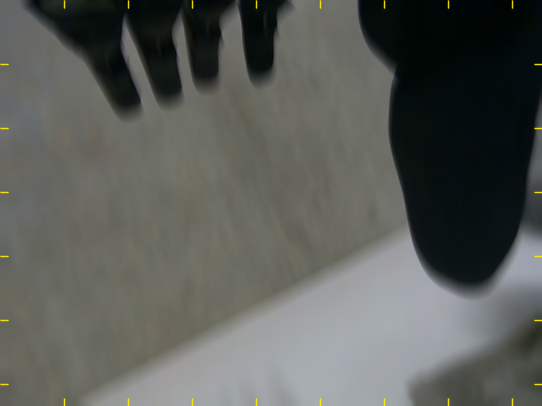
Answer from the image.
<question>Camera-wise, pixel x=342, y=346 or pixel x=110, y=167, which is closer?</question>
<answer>pixel x=342, y=346</answer>
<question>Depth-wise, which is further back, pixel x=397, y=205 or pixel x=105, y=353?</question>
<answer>pixel x=397, y=205</answer>
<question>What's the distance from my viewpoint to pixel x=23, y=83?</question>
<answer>56.7 cm</answer>
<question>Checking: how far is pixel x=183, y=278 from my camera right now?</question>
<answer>62.0 cm</answer>
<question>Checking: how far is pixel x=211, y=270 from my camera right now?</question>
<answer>63.5 cm</answer>
